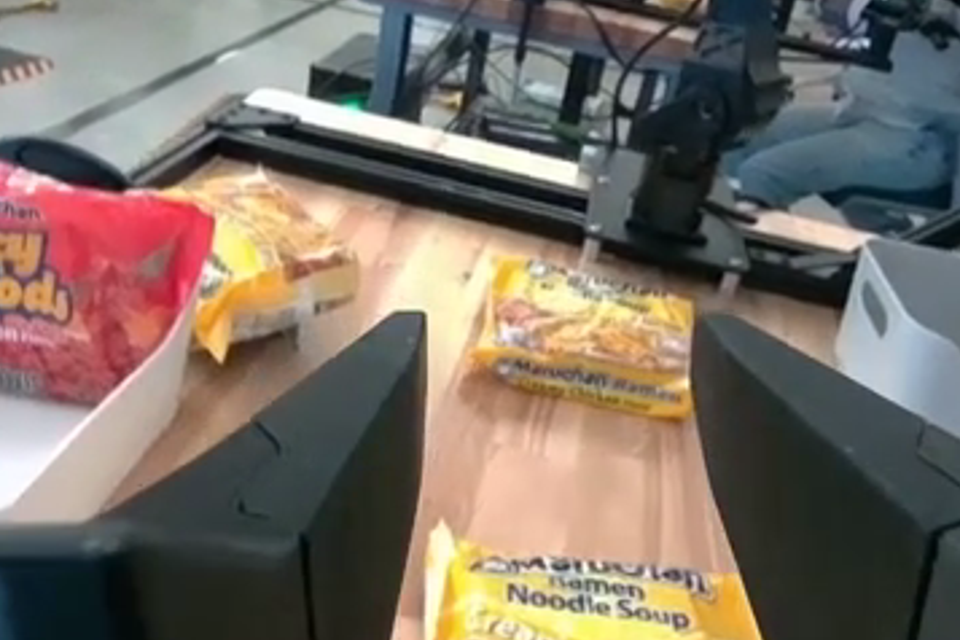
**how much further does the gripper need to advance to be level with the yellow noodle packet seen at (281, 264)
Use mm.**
The yellow noodle packet seen at (281, 264): 317 millimeters.

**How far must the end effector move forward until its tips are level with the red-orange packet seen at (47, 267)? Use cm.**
Around 24.1 centimeters to go.

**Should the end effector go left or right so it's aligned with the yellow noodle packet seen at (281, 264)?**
Pretty sure it's left.

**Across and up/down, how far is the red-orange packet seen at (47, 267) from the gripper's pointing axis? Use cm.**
To center the red-orange packet seen at (47, 267) on the tool axis, the gripper moves 20.1 centimeters to the left and 9.7 centimeters down.

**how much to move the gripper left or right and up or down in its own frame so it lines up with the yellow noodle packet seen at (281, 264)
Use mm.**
Go 121 millimeters to the left and 129 millimeters down.

